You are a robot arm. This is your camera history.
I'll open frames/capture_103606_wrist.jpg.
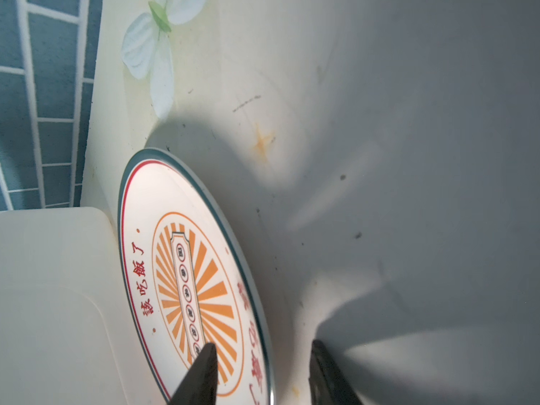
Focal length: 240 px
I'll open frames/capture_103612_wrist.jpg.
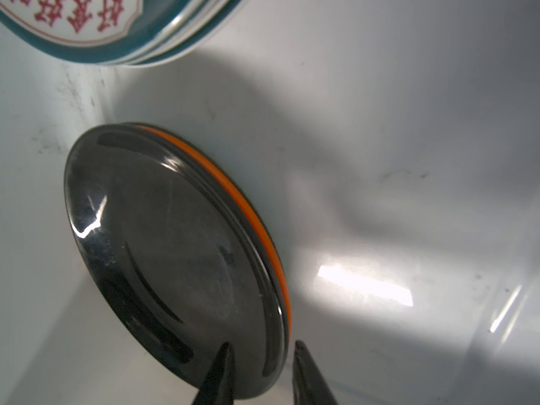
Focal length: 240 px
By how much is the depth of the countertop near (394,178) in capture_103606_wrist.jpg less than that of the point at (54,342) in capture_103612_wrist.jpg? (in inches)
3 inches
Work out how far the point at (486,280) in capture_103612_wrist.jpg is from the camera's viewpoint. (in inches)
4 inches
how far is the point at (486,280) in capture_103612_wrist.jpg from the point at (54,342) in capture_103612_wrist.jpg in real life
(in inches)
10 inches
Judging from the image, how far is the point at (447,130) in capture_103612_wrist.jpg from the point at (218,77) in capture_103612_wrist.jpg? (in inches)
3 inches
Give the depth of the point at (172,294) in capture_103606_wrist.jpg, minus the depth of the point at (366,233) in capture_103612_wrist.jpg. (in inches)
3 inches
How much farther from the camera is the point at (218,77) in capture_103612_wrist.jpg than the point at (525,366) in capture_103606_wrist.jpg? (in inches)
2 inches
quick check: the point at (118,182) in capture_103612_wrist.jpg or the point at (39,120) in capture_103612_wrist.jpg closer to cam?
the point at (118,182) in capture_103612_wrist.jpg
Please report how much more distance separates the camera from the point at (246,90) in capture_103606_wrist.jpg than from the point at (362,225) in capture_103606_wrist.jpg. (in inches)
1 inch
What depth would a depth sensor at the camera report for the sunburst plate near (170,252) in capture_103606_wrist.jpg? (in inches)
6 inches
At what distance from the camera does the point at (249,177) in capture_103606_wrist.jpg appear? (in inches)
4 inches
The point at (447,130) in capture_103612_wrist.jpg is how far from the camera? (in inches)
3 inches
